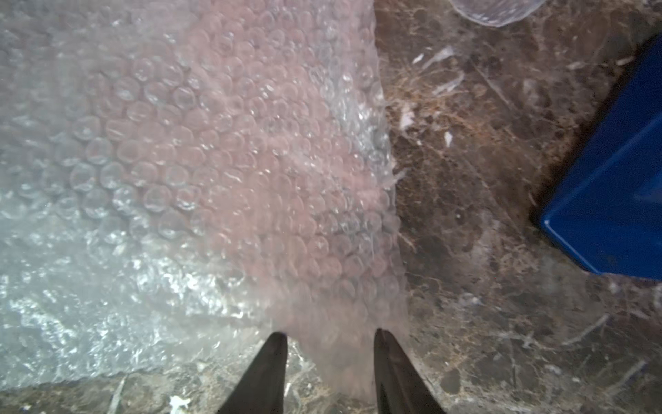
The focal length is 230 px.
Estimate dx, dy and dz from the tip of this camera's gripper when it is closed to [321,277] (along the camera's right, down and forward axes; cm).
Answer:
(-0.4, -1.3, 4.8)

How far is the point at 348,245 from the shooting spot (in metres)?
0.14

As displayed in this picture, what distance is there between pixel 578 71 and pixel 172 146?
0.27 metres

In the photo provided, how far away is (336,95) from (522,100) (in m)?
0.13

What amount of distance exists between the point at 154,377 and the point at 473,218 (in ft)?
0.71

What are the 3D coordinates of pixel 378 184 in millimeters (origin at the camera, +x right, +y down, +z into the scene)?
(32, -16, 146)

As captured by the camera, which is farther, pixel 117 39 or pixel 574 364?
pixel 574 364

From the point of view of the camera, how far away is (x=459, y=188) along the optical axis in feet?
0.51

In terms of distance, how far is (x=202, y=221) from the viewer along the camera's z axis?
13.1 centimetres

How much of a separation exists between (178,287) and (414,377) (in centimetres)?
12.8

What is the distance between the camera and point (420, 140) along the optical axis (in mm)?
149

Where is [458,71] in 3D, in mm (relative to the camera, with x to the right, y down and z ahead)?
(85, -86, 151)

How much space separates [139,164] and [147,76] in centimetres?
4.4

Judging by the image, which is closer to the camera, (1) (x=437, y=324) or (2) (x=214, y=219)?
(2) (x=214, y=219)

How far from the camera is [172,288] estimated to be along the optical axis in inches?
5.16

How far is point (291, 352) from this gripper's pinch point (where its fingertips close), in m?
0.06

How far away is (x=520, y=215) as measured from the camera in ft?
0.53

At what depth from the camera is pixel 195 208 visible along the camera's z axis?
13.0cm

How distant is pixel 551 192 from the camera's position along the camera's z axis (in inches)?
6.44

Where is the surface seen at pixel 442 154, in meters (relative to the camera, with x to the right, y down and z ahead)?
(0.075, -0.036, 0.152)

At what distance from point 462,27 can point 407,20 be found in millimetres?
38

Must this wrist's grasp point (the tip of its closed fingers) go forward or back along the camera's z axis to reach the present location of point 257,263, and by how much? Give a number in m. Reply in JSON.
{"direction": "forward", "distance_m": 0.042}

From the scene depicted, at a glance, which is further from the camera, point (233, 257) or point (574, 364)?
point (574, 364)

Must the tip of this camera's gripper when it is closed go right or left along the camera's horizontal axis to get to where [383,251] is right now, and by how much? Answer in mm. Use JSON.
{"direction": "right", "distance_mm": 35}

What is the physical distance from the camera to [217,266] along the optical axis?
0.13 metres
